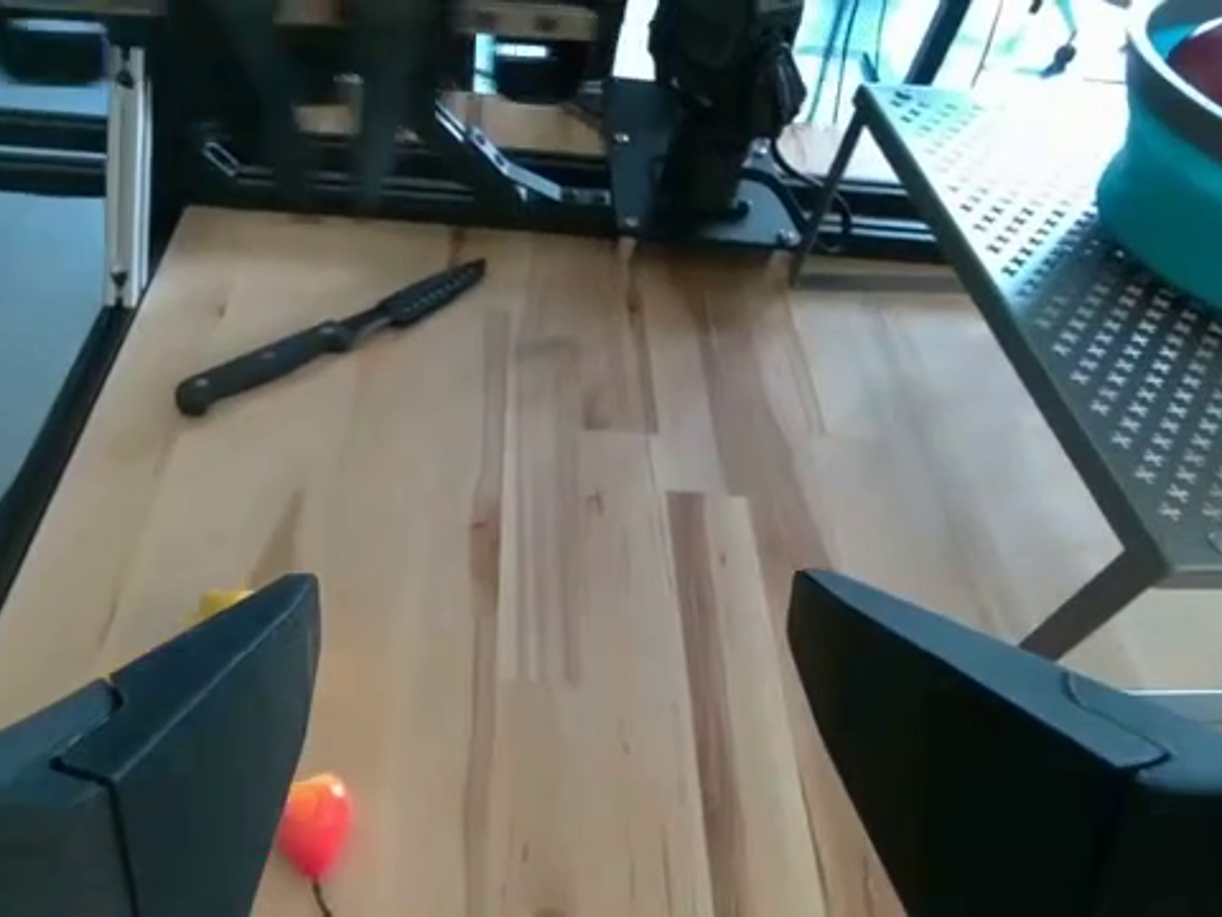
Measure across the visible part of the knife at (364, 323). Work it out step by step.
Actual span ≈ 21.3 cm
Edge pixels: (176, 404), (485, 272)
Span in the image = √((485 − 176)² + (404 − 272)²) = 336 px
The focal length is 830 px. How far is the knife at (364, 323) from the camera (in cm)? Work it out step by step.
Distance from the camera = focal length × actual span / span in the image = 830 × 21.3 / 336 = 52.6 cm
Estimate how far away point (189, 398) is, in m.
0.451
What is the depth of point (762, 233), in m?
0.563
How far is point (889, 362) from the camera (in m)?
0.524
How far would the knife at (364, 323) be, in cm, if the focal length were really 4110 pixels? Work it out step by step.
Distance from the camera = focal length × actual span / span in the image = 4110 × 21.3 / 336 = 260.5 cm
